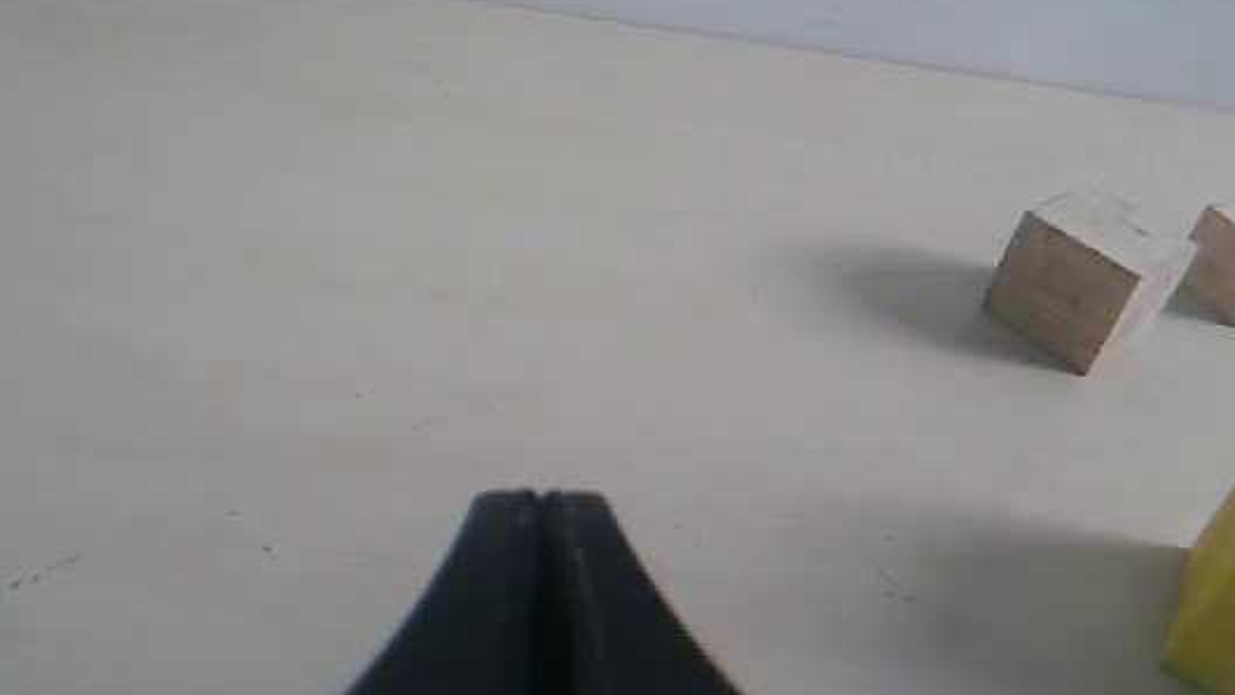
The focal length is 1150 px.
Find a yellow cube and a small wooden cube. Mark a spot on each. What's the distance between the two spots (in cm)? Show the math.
Yellow cube: at (1231, 628), depth ≈ 32.7 cm
Small wooden cube: at (1081, 281), depth ≈ 44.7 cm
Difference across the image ≈ 9.7 cm
Depth difference = 44.7 - 32.7 = 12.0 cm
Distance = √(difference across the image² + depth difference²) = √(9.7² + 12.0²) = 15.4 cm
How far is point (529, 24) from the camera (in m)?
0.649
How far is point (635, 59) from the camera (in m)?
0.633
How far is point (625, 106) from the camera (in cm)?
58.8
